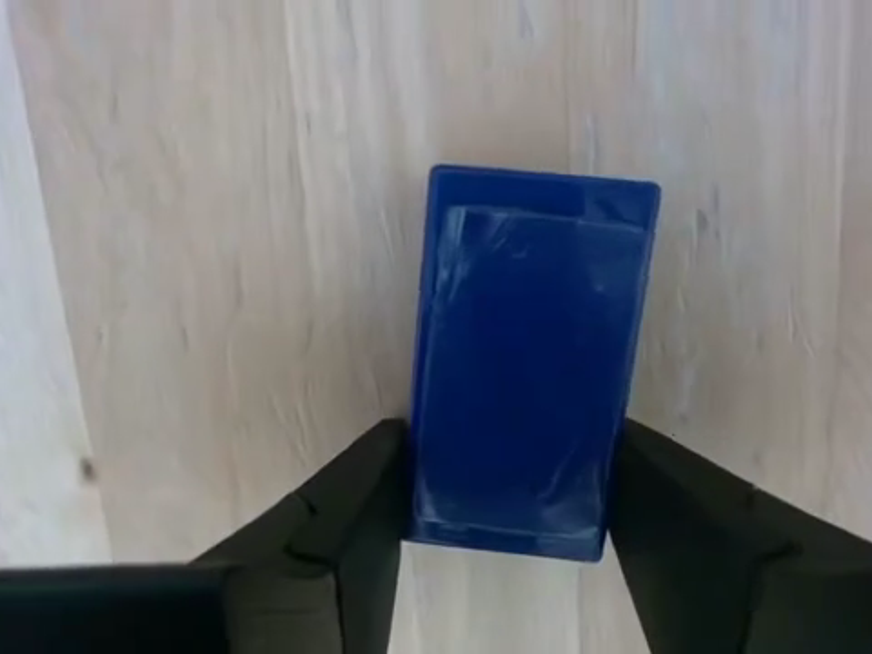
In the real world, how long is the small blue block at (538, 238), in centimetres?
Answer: 5.7 centimetres
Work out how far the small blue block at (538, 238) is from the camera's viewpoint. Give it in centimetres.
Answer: 8.3 centimetres
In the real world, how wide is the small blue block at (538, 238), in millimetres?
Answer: 32 millimetres
